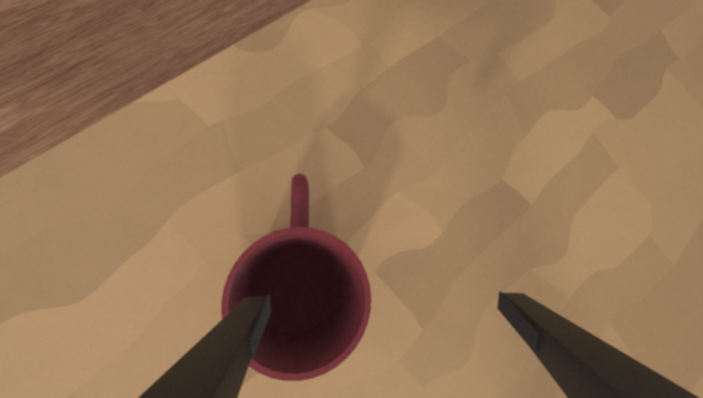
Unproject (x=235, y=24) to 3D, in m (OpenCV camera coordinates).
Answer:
(-0.269, -0.405, 0.758)

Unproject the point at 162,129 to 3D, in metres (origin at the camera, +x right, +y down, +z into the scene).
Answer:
(-0.141, -0.052, 0.245)

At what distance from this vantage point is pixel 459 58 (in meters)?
0.307

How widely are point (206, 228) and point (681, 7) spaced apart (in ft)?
1.841

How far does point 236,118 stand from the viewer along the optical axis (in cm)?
25.7

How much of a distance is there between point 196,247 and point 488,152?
0.831 ft

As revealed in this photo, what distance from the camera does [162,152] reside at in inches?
9.51

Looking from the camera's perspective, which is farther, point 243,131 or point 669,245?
point 669,245

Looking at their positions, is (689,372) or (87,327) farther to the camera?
(689,372)

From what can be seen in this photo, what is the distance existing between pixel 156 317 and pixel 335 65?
23.6 cm

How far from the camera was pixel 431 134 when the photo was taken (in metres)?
0.286

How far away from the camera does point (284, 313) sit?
0.762 feet

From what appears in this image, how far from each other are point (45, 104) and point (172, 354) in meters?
0.643

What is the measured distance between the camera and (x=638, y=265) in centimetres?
29.9

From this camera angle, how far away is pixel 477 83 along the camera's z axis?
12.00 inches

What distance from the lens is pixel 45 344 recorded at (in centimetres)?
20.7

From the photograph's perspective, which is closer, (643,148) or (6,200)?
(6,200)
